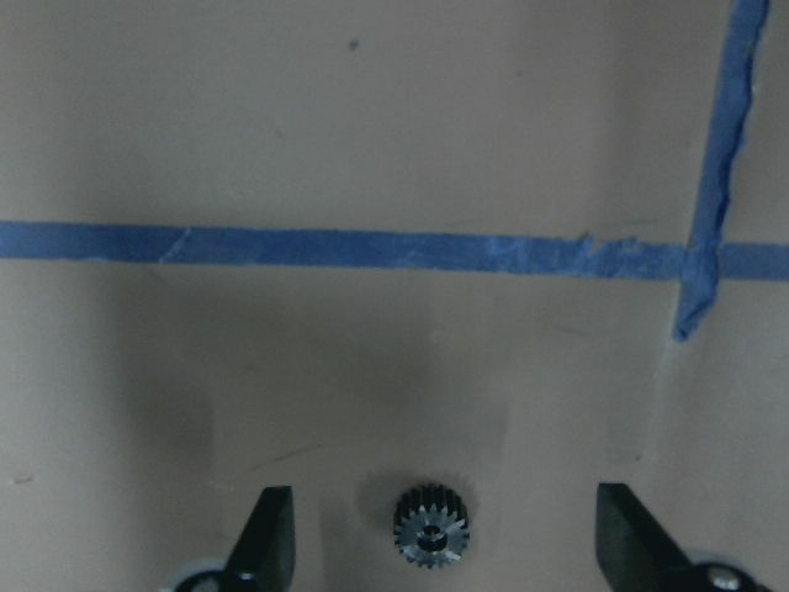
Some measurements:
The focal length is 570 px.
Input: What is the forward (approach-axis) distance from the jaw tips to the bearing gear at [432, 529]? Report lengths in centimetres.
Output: 0.7 centimetres.
